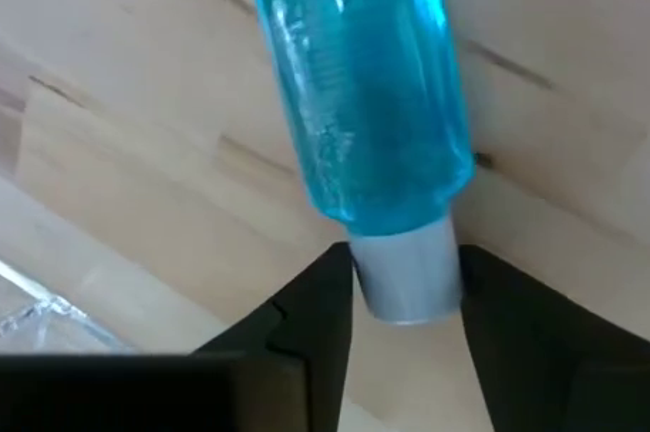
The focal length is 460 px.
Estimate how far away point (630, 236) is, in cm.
9.9
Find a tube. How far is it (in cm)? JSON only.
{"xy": [356, 76], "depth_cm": 8.4}
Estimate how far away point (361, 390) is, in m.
0.132
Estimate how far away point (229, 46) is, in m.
0.114
